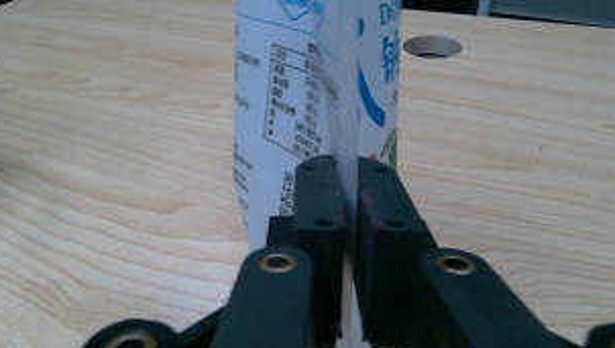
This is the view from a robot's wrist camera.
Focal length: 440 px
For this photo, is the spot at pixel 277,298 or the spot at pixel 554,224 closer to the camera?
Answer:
The spot at pixel 277,298
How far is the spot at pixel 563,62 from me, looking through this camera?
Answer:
345 millimetres
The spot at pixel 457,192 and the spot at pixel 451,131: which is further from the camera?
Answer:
The spot at pixel 451,131
